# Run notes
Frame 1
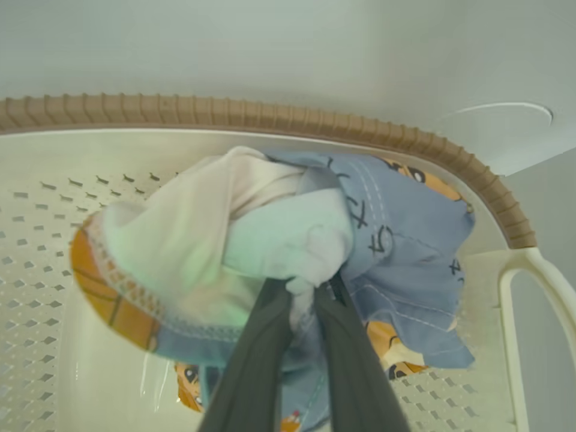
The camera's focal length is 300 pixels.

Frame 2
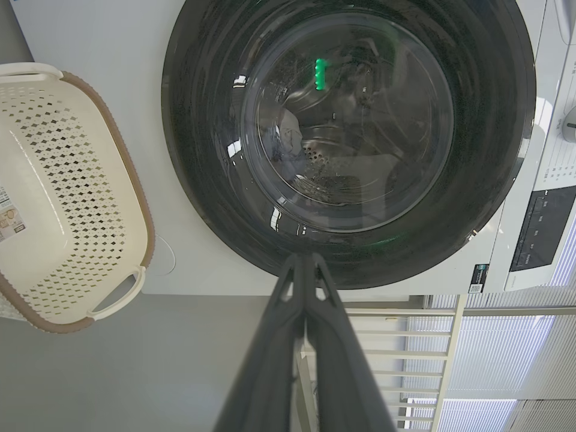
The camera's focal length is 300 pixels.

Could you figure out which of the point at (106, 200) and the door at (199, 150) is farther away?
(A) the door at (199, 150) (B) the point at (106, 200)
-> B
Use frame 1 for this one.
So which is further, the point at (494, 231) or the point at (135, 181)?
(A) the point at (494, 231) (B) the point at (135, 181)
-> B
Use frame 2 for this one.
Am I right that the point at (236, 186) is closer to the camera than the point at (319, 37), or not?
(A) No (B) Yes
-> A
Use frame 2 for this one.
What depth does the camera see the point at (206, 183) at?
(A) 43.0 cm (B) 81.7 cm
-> A
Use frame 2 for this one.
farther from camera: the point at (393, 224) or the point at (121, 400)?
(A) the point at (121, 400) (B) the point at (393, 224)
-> A
